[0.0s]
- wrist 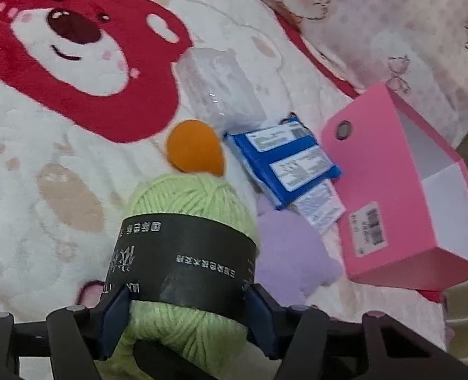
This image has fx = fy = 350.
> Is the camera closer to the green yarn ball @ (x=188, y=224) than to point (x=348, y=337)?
No.
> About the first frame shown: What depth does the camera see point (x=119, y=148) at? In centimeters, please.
23.8 cm.
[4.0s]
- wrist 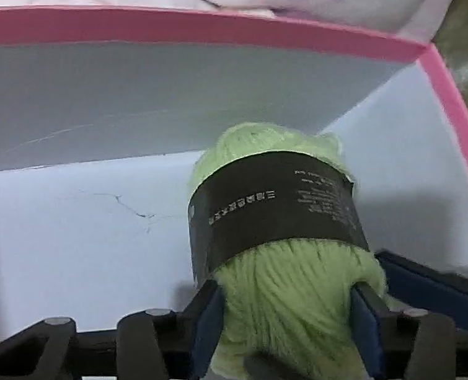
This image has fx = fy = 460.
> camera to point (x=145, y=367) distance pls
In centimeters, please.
7.9 cm.
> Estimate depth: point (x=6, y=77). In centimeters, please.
13.1 cm.
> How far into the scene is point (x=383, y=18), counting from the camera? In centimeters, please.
30.7 cm.
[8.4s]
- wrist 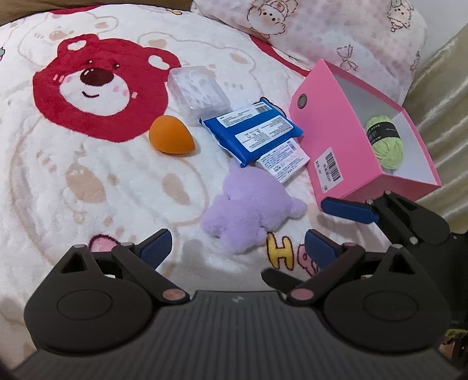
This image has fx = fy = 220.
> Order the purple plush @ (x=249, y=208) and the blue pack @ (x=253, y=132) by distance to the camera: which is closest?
The purple plush.
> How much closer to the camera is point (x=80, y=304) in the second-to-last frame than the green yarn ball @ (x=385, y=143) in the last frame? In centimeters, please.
16.1 cm.
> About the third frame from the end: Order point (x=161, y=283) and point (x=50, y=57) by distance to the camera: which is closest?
Point (x=161, y=283).
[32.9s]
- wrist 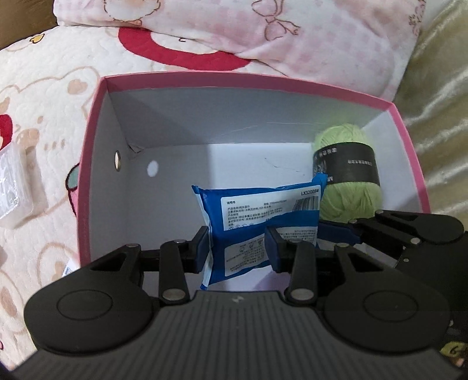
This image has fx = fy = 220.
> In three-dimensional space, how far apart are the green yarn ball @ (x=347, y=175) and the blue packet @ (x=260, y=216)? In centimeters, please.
10.4 cm.
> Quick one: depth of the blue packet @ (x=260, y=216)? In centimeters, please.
14.3 cm.
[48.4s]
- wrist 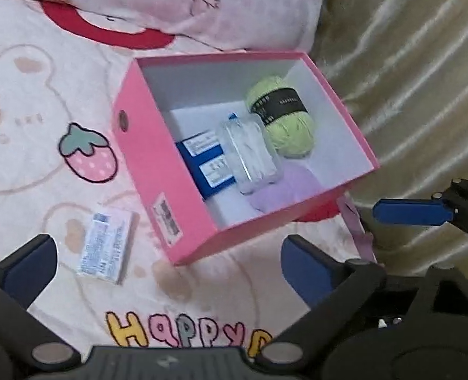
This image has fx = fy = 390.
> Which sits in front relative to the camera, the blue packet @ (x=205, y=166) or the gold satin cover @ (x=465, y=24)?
The blue packet.
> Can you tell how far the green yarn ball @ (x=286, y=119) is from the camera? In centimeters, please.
51.8 cm.
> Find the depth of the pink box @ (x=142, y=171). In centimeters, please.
41.1 cm.
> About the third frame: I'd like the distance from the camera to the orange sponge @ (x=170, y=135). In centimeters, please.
21.5 cm.
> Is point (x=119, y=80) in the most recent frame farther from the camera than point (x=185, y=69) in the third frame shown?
Yes.
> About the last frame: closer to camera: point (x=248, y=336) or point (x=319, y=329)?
Point (x=319, y=329).
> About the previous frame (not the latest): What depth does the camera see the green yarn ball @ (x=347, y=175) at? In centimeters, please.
18.8 cm.
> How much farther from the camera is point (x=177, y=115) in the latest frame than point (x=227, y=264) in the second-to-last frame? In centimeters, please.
36.7 cm.
